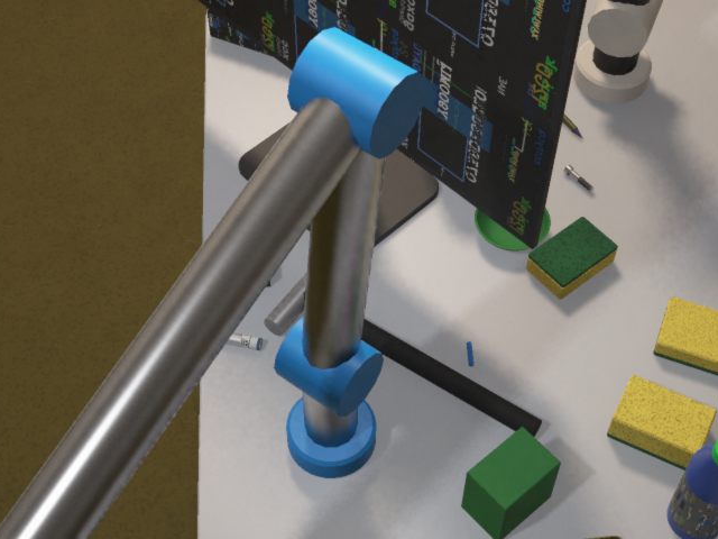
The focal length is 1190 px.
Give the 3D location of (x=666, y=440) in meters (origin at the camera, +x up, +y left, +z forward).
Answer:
(-0.180, -0.325, 1.244)

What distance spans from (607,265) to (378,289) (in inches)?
10.97

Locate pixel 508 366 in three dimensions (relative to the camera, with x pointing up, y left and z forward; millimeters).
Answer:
(-110, -170, 1346)

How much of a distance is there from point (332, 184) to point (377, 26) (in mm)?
394

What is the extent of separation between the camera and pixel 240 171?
59.35 inches

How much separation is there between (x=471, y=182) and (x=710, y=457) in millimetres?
378

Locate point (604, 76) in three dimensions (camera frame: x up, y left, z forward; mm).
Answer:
(256, -326, 1572)

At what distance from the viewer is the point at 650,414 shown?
4.142 feet

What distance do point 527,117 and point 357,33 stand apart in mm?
237

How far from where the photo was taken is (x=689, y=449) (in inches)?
48.73

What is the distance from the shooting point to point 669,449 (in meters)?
1.25

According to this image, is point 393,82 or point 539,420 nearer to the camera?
point 393,82

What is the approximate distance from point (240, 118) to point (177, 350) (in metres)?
0.77

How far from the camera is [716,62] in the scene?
163.9 cm

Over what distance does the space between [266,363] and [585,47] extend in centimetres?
63.3

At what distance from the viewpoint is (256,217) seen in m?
0.87

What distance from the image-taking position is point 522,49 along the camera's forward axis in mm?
1084

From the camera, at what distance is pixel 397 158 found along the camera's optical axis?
151.8 cm

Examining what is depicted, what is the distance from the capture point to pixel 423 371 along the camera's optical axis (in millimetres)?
1318
